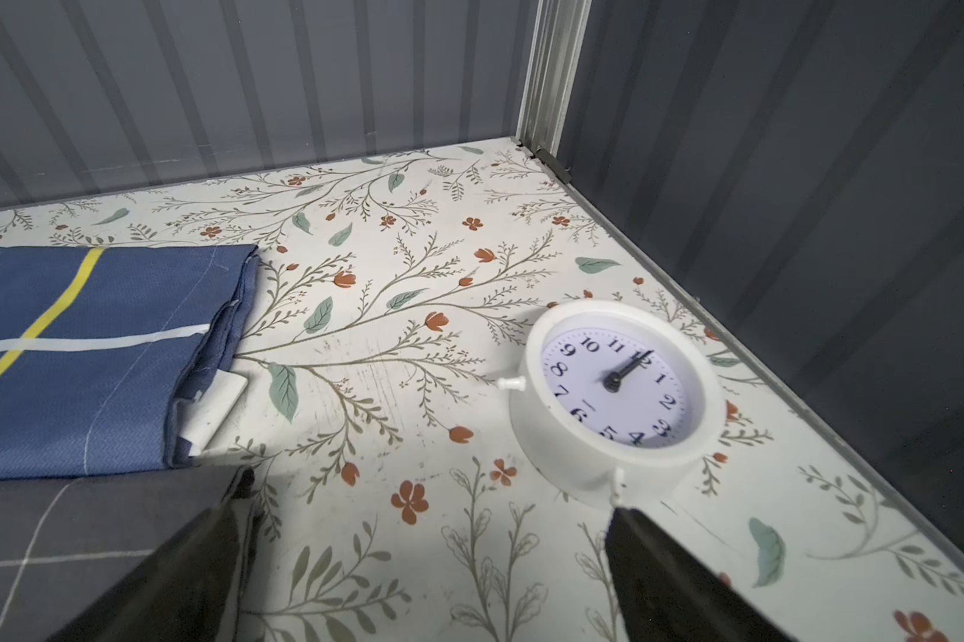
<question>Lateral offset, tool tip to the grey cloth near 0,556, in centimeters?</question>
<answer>Left by 15.3 cm</answer>
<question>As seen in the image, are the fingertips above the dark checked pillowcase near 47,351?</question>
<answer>No</answer>
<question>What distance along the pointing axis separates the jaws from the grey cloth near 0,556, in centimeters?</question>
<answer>2.4 cm</answer>
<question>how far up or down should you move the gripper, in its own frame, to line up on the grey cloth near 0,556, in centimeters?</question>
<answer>Down by 5.0 cm</answer>
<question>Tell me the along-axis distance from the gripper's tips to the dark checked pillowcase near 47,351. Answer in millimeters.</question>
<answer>111 mm</answer>
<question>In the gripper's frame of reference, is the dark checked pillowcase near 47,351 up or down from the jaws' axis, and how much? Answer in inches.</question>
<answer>Down by 1.0 in</answer>
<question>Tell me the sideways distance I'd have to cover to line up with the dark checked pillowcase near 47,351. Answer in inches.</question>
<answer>Left by 7.9 in</answer>
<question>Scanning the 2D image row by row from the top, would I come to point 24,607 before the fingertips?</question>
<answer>No</answer>
